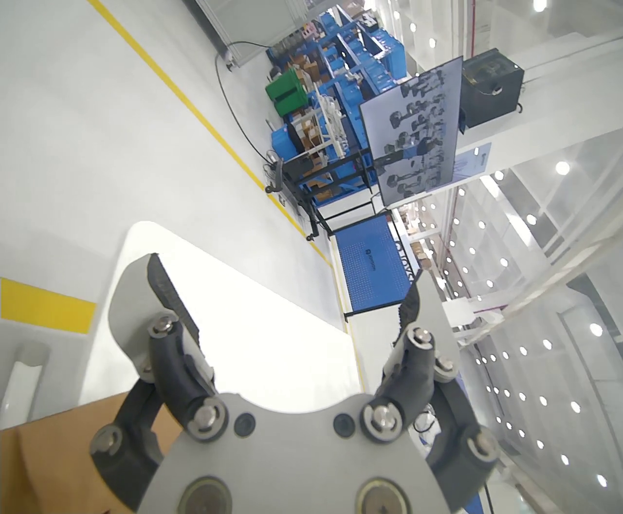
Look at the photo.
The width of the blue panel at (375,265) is 0.90 m.
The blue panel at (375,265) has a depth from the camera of 3.76 m.
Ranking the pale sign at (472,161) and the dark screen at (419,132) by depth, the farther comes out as the pale sign.
